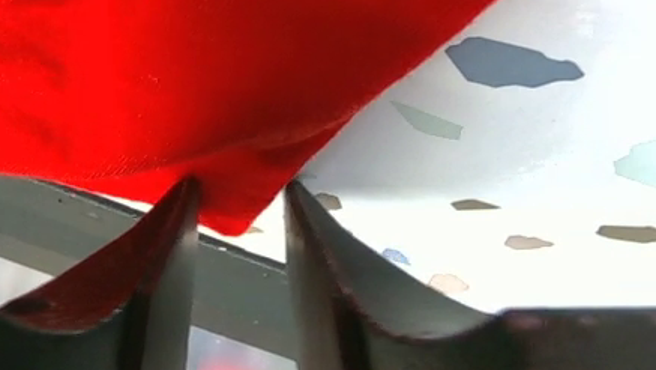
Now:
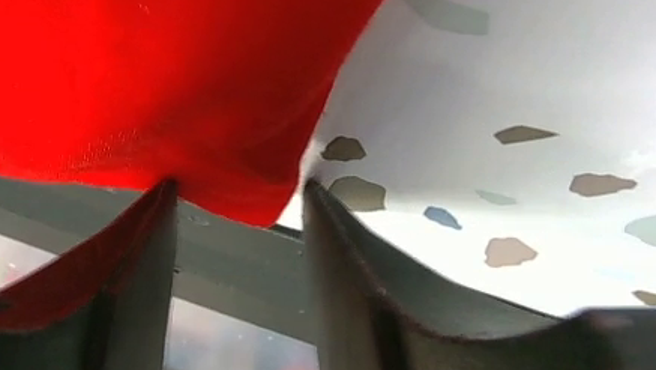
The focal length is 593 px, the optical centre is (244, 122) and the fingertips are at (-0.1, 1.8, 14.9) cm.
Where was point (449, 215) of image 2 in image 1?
[402, 255]
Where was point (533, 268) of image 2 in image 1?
[465, 295]
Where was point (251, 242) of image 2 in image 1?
[211, 258]
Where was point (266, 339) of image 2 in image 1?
[213, 341]
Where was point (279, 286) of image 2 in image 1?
[233, 297]
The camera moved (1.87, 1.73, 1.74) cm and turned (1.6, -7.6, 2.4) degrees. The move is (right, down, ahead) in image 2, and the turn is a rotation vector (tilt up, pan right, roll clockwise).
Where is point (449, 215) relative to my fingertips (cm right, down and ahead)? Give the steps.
Same point in image 1: (402, 255)
Lens distortion: small
With the camera's turn undone = (402, 255) rotated by (-1.6, 7.6, -2.4) degrees = (497, 270)
Parallax in y = 270 - 215 = 55 px
Pixels from centre = 270 - 122 = 148 px
Depth = (focal length * move down - pixels from centre * move ahead) / parallax = (593 * 1.73 - 148 * 1.74) / 55 = (1025.89 - 257.52) / 55 = 768.37 / 55 = 14.0 cm
Right of the camera = (x - centre x) * depth / focal length = (449 - 244) * 14.0 / 593 = 4.8 cm
Down from the camera = (y - centre y) * depth / focal length = (215 - 122) * 14.0 / 593 = 2.2 cm
Offset = (right, down, depth) - fingertips = (4.8, 2.2, 14.0) - (-0.1, 1.8, 14.9) = (4.9, 0.4, -0.9) cm
Would the fingertips close on that exact spot? no
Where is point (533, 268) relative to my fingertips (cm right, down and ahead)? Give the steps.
Same point in image 1: (465, 295)
Lens distortion: small
With the camera's turn undone = (465, 295) rotated by (-1.6, 7.6, -2.4) degrees = (570, 313)
Parallax in y = 313 - 268 = 45 px
Pixels from centre = 313 - 122 = 191 px
Depth = (focal length * move down - pixels from centre * move ahead) / parallax = (593 * 1.73 - 191 * 1.74) / 45 = (1025.89 - 332.34) / 45 = 693.55 / 45 = 15.4 cm
Right of the camera = (x - centre x) * depth / focal length = (533 - 244) * 15.4 / 593 = 7.5 cm
Down from the camera = (y - centre y) * depth / focal length = (268 - 122) * 15.4 / 593 = 3.8 cm
Offset = (right, down, depth) - fingertips = (7.5, 3.8, 15.4) - (-0.1, 1.8, 14.9) = (7.6, 2.0, 0.5) cm
Would the fingertips close on that exact spot? no
